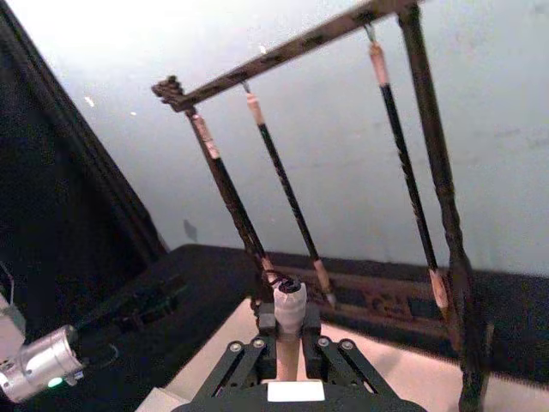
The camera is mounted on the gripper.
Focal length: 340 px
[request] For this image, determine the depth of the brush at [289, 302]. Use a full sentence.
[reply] The distance from the camera to the brush at [289, 302] is 0.142 metres.
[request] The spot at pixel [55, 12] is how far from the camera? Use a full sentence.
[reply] The spot at pixel [55, 12] has a depth from the camera of 0.748 metres.
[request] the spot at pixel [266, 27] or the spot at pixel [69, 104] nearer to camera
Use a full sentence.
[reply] In the depth comparison of the spot at pixel [266, 27] and the spot at pixel [69, 104], the closer one is the spot at pixel [266, 27].
